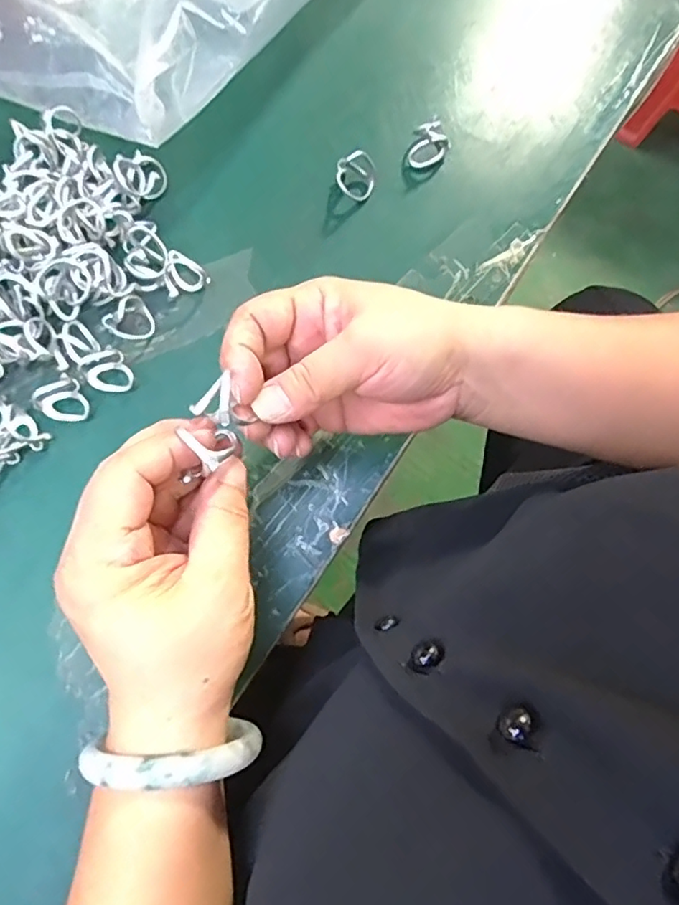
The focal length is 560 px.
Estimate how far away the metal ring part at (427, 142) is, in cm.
35.1
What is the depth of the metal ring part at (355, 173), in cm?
34.3
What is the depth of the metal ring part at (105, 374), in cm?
31.5
